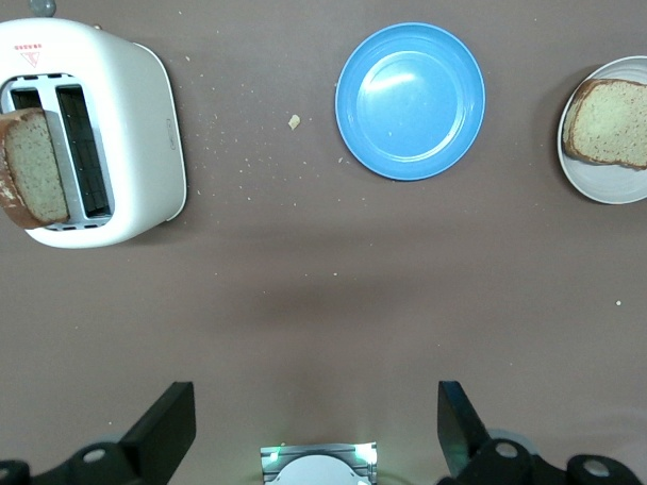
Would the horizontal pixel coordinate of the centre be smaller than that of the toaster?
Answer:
no
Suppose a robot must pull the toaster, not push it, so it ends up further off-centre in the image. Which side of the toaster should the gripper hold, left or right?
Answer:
left
